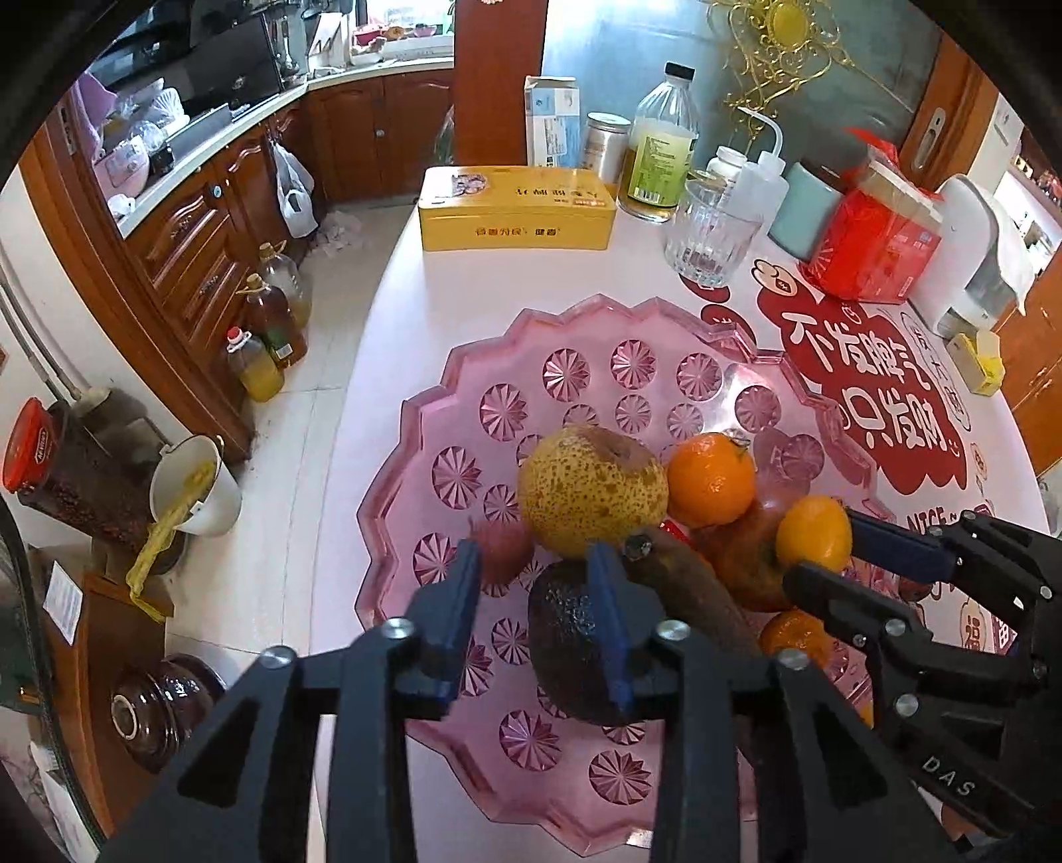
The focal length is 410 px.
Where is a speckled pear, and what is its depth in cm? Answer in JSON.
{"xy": [591, 498], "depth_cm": 16.4}
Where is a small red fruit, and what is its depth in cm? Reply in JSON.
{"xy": [501, 554], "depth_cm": 18.7}
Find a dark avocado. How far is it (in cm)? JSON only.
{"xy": [571, 644], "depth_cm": 13.7}
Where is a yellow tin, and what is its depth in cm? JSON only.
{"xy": [514, 209], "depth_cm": 31.7}
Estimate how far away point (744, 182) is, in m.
0.348
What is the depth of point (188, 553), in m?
0.839
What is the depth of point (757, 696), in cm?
6.1
